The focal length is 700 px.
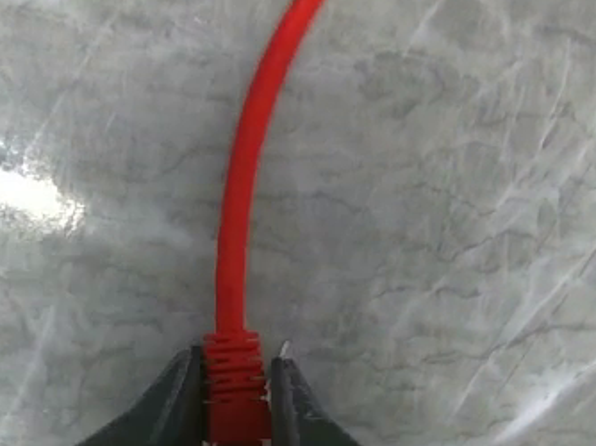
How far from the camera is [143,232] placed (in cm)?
14.7

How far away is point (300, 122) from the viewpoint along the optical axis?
6.05 inches

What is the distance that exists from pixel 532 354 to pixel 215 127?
0.093 metres

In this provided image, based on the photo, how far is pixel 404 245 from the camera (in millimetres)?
161

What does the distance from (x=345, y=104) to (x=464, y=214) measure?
3.8 centimetres

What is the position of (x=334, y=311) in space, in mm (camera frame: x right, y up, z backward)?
(8, -20, -158)

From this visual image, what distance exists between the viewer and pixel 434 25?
0.159 meters

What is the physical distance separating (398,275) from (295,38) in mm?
57

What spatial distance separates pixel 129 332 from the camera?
14.8cm

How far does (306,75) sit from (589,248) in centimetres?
8.1

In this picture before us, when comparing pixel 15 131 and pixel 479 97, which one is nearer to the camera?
pixel 15 131

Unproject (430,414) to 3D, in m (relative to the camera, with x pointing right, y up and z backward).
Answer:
(0.032, -0.046, -0.165)

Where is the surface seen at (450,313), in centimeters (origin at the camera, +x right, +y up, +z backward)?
(3.6, -2.1, -16.4)

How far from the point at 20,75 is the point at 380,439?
0.369 feet

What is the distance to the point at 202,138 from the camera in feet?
0.489

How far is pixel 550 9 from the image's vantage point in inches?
6.51

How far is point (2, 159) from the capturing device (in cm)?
14.0

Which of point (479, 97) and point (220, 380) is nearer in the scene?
point (220, 380)

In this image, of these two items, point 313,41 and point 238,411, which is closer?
point 238,411

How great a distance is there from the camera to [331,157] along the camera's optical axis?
15.6 centimetres

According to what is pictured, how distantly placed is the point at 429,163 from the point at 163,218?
0.199ft
